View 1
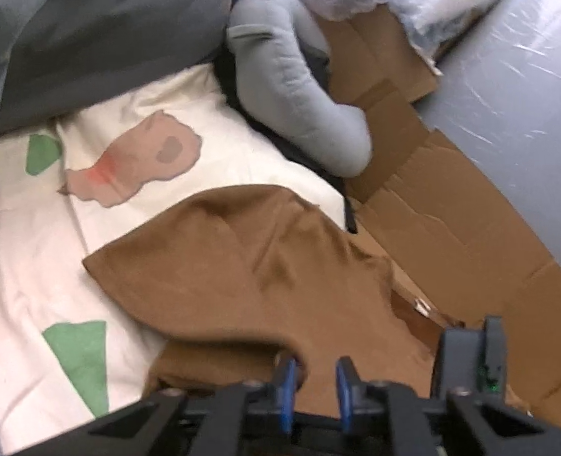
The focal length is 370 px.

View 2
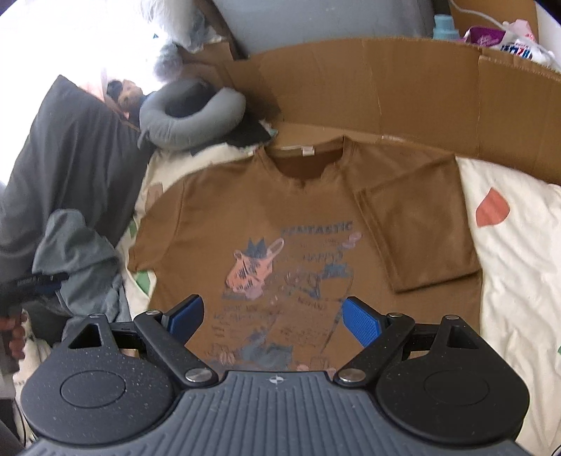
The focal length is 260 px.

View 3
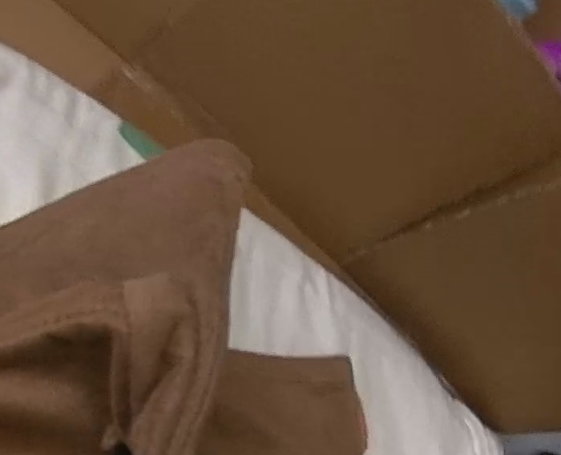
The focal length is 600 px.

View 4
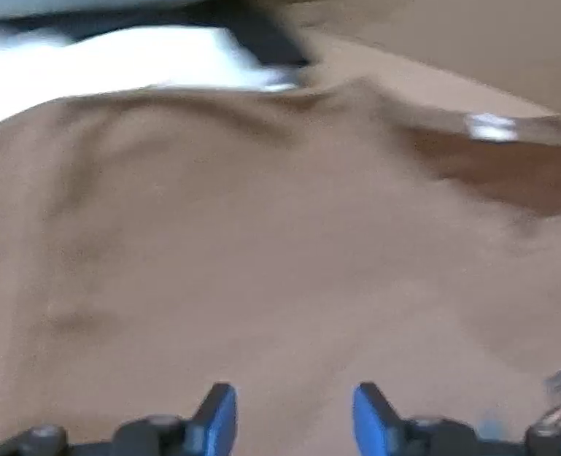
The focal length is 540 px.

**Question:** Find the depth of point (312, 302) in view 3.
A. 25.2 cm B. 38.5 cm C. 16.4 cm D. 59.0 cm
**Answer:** B. 38.5 cm

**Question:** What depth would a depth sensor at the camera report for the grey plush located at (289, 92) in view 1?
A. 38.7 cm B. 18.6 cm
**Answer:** A. 38.7 cm

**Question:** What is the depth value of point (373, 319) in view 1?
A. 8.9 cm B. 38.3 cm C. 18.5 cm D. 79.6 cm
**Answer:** B. 38.3 cm

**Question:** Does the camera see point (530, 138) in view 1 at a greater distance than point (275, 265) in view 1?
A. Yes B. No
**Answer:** A. Yes

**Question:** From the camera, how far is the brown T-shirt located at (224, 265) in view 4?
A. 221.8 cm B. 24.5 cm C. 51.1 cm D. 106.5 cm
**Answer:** B. 24.5 cm

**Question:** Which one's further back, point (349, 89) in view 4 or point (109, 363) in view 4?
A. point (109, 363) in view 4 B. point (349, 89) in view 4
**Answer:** B. point (349, 89) in view 4

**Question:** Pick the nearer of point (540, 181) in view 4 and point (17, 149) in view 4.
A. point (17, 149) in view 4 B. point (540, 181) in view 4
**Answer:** A. point (17, 149) in view 4

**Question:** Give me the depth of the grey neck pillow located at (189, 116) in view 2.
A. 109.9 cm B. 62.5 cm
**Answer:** B. 62.5 cm

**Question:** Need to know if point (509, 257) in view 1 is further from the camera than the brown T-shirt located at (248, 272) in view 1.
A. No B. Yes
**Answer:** B. Yes

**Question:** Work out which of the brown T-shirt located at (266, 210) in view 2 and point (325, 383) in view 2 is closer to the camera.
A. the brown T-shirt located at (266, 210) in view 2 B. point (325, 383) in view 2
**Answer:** B. point (325, 383) in view 2

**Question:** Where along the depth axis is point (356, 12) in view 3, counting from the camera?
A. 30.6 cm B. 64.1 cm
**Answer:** A. 30.6 cm

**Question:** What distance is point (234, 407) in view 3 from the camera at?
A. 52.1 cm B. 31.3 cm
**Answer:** B. 31.3 cm

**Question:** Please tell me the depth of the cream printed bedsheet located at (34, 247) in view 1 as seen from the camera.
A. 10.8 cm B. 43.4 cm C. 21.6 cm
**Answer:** C. 21.6 cm

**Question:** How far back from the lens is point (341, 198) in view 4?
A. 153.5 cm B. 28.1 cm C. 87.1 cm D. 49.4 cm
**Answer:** B. 28.1 cm

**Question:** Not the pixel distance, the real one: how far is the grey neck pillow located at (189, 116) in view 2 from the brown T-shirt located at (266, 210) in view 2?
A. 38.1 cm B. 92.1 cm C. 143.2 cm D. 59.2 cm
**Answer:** A. 38.1 cm

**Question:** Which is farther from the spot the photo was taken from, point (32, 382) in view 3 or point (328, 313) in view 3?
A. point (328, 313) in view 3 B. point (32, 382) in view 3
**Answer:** A. point (328, 313) in view 3

